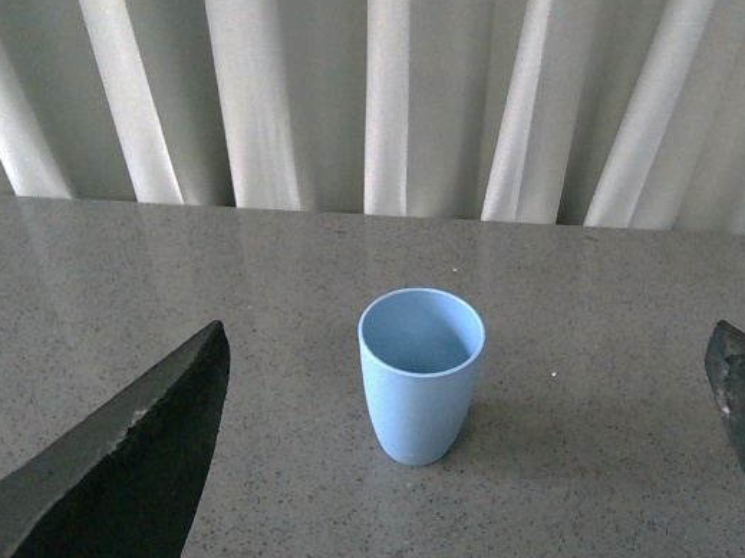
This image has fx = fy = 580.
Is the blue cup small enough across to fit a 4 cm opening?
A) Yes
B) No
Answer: B
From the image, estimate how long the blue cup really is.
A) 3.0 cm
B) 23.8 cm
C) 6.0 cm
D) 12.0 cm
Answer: D
